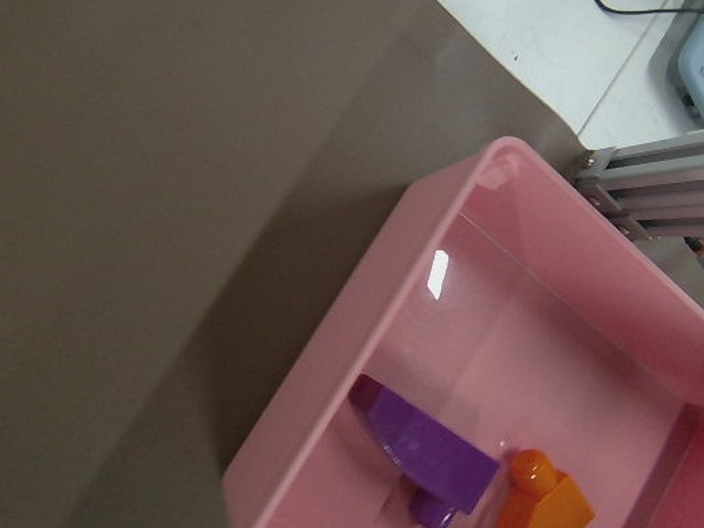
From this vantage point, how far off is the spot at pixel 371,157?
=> 15.4 inches.
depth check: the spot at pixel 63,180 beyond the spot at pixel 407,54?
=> No.
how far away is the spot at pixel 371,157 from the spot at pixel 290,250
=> 3.0 inches.
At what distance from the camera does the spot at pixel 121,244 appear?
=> 13.6 inches.
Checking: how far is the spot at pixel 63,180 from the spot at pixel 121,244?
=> 1.7 inches.
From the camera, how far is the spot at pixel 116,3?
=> 13.5 inches.
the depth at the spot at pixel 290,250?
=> 14.8 inches.
